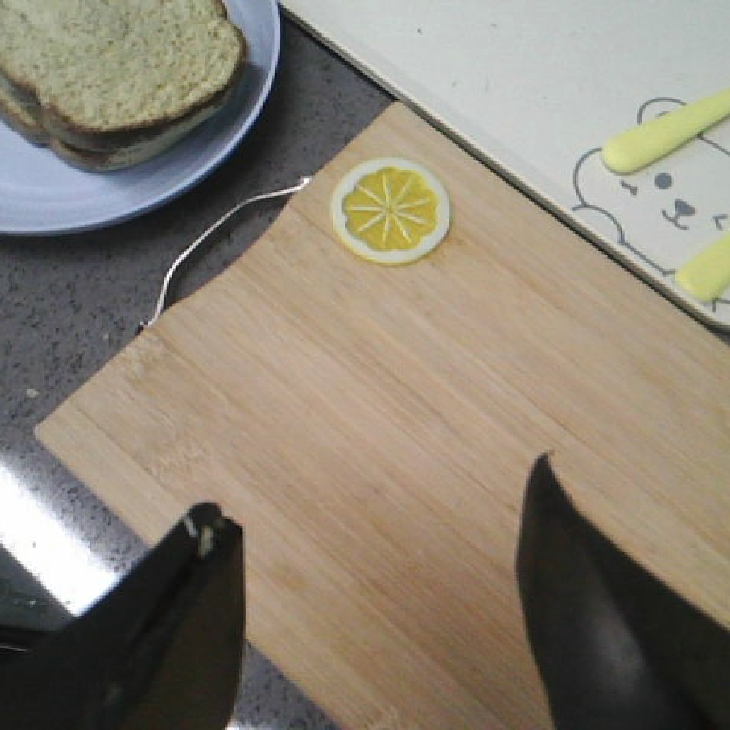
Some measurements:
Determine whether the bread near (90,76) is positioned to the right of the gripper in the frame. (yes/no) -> No
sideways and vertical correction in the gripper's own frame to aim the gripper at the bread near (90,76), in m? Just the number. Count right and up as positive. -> [-0.125, 0.066]
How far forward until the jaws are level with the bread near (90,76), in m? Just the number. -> 0.256
